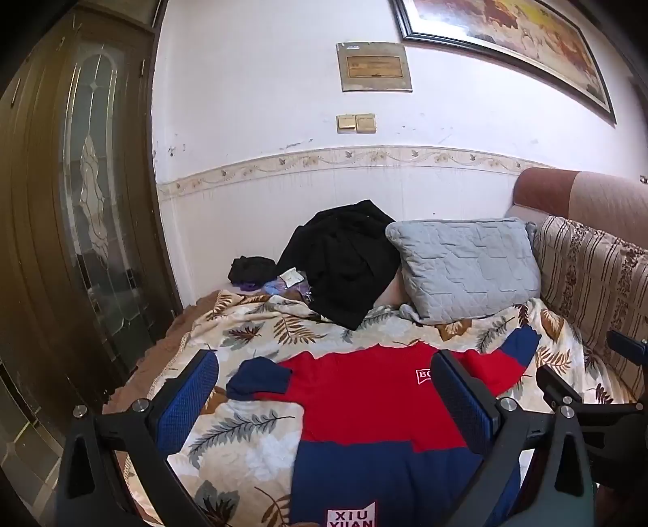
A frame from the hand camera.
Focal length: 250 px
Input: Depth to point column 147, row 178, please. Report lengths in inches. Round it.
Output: Point column 147, row 178 sits about 37 in away.
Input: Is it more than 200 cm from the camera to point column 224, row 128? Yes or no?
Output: no
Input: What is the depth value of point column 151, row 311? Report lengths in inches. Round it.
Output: It's about 41 in away.
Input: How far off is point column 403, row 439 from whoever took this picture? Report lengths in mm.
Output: Estimated at 362 mm.
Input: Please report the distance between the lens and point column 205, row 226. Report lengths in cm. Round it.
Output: Roughly 117 cm.
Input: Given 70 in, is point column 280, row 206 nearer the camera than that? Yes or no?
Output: yes
